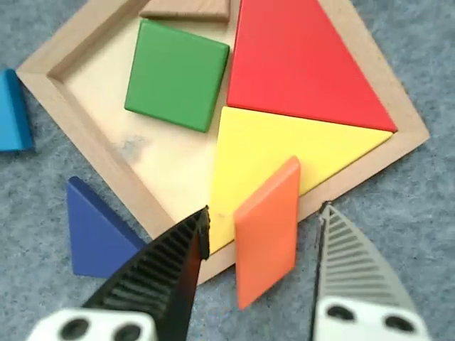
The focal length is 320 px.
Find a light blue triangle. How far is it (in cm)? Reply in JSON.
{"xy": [11, 109], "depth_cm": 13.6}
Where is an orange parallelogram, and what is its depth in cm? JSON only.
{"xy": [266, 228], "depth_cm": 13.0}
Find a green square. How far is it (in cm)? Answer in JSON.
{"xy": [178, 75], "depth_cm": 12.6}
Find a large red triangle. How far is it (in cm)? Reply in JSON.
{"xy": [298, 64], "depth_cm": 12.2}
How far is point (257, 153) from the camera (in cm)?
13.1
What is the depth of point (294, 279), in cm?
15.4
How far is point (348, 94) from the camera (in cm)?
12.3
